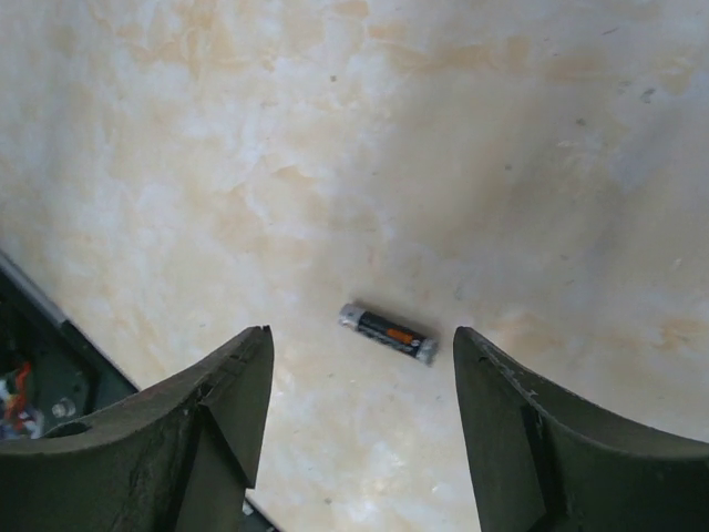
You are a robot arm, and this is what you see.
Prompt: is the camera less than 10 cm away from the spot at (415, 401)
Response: no

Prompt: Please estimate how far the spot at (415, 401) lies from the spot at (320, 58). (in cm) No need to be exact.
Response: 15 cm

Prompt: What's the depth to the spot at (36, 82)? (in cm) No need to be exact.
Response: 29 cm

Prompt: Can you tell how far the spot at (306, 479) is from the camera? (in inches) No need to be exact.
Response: 10 in

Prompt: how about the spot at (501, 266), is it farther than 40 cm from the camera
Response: no

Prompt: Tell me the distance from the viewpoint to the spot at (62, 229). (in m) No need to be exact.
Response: 0.31 m

